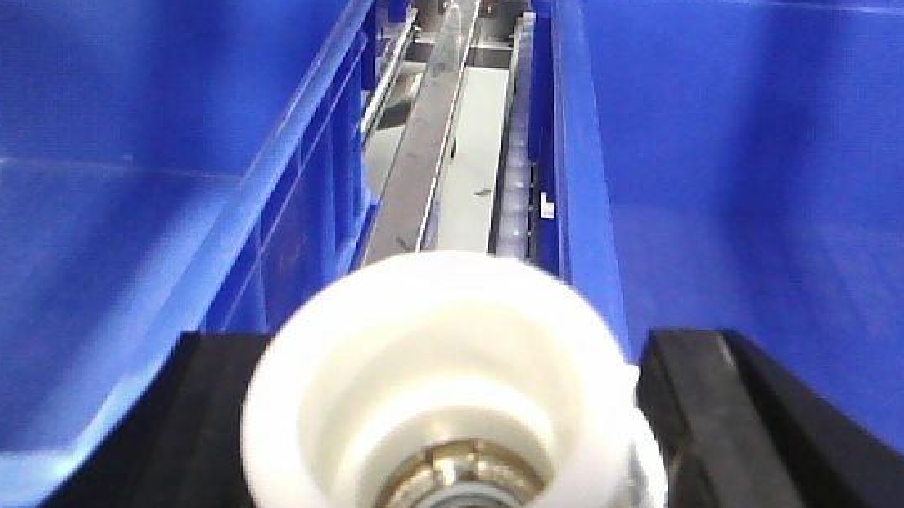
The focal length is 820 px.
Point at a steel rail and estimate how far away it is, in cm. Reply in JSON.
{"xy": [430, 125], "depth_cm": 70.0}
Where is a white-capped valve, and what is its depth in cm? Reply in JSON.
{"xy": [447, 420], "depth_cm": 10.8}
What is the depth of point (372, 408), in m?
0.104
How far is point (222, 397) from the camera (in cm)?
9.7
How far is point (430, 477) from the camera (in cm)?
10.5
